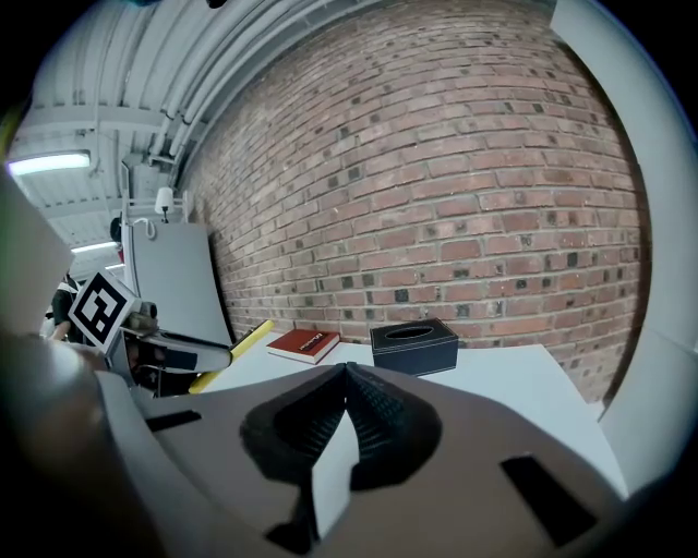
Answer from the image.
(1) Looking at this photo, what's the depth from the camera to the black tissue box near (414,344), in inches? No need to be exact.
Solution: 13 in.
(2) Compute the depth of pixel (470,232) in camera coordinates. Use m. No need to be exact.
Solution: Close to 0.36 m.
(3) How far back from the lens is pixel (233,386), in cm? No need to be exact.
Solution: 39 cm or so.
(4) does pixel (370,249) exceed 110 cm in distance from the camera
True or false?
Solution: false
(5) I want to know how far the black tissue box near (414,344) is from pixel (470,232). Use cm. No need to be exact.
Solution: My estimate is 32 cm.
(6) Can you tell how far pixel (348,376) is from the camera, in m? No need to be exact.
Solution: Somewhere near 0.10 m.
